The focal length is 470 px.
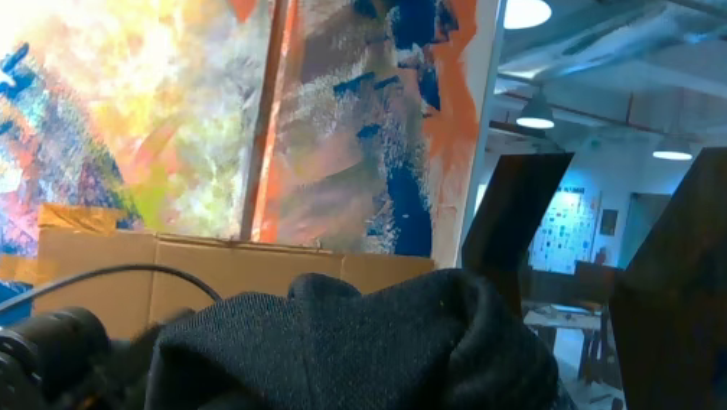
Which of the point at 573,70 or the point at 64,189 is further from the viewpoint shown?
the point at 573,70

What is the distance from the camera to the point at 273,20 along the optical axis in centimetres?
96.6

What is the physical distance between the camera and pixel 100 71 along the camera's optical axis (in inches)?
33.95

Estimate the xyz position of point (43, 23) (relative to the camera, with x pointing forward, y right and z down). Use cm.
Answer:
(82.4, -59.3, -33.6)

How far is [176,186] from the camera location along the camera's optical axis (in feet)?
3.035

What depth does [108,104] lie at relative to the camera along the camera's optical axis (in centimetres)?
87.2

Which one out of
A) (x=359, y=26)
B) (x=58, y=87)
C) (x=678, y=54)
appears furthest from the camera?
(x=678, y=54)

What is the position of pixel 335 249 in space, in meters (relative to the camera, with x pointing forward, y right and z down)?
(1.028, -0.064, 0.097)

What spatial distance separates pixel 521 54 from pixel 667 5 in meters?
0.711

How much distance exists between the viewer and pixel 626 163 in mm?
2567

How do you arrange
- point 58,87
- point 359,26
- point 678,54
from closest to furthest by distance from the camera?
point 58,87
point 359,26
point 678,54

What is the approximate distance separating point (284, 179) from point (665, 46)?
241.9 centimetres

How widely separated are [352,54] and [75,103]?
1.853ft

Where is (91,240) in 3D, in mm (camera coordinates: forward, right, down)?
(869, -527, 68)

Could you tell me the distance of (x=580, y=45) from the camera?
258.4cm

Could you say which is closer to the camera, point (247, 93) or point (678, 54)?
point (247, 93)

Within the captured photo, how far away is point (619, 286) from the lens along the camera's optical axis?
0.691m

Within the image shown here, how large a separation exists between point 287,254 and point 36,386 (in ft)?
2.415

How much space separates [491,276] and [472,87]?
43.2 centimetres

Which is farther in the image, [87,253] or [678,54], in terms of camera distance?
[678,54]

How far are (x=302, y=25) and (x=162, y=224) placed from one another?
50.7 centimetres

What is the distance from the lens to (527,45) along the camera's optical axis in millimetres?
2679

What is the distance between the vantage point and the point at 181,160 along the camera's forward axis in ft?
3.037
